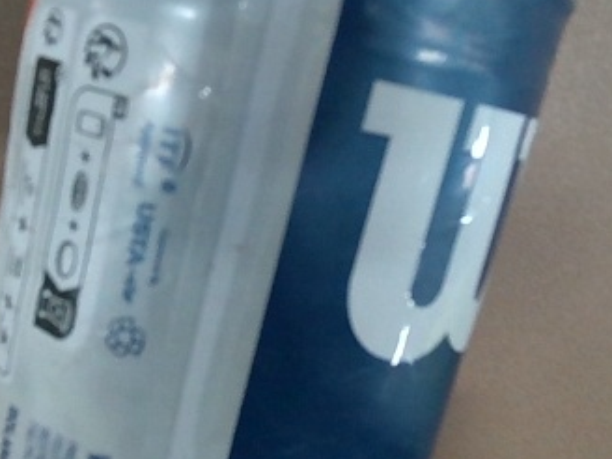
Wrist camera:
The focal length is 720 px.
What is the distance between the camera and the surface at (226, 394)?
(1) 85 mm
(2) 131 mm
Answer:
1
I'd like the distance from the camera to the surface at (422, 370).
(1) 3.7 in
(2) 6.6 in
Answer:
1
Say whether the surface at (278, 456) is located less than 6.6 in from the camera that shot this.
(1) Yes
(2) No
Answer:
1
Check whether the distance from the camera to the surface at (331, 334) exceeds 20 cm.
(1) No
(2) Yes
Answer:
1
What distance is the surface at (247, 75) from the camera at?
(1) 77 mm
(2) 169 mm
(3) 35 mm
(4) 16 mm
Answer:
1
